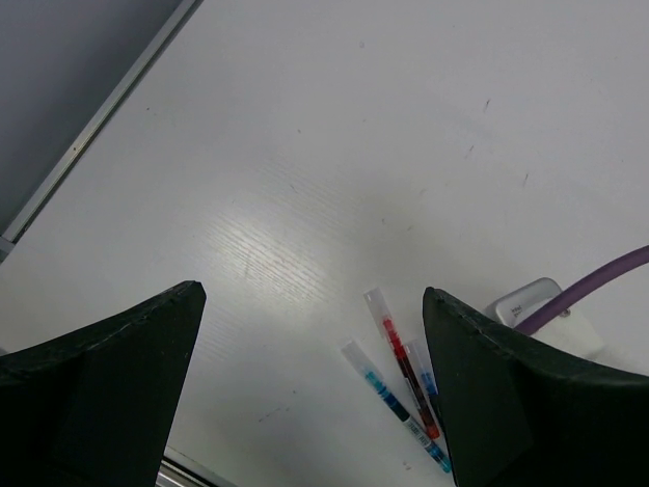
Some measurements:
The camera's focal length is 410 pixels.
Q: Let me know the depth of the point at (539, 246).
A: 39.5 cm.
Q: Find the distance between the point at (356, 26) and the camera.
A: 41.4 cm.
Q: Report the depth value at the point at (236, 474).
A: 33.4 cm.
